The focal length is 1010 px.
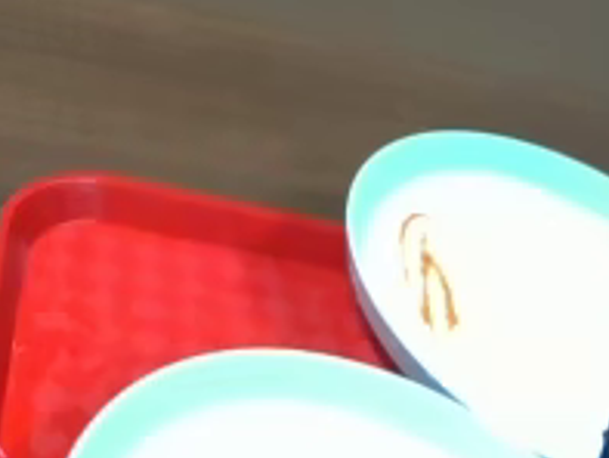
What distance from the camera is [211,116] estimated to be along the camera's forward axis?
51.6cm

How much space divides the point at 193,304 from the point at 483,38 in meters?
0.363

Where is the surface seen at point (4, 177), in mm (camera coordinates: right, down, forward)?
(-127, -21, 412)

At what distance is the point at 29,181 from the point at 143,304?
0.084 meters

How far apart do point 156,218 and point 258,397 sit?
4.08 inches

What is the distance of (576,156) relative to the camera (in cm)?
62.5

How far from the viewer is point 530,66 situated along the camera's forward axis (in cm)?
69.9

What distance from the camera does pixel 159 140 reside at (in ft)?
1.580

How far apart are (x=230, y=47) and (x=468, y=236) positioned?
20.0 cm

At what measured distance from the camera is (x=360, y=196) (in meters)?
0.424

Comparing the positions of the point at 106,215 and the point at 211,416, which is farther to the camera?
the point at 106,215

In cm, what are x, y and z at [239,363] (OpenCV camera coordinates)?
(-2.3, 4.3, 33.9)

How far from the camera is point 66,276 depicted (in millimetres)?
373

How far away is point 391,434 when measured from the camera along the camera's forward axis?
0.354 meters

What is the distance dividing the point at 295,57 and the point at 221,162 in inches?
5.85

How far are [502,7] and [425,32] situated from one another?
0.164 ft

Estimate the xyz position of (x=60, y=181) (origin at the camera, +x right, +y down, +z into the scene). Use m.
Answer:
(-0.098, -0.019, 0.395)

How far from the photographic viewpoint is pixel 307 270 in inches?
16.97

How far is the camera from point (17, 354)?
33.3 centimetres
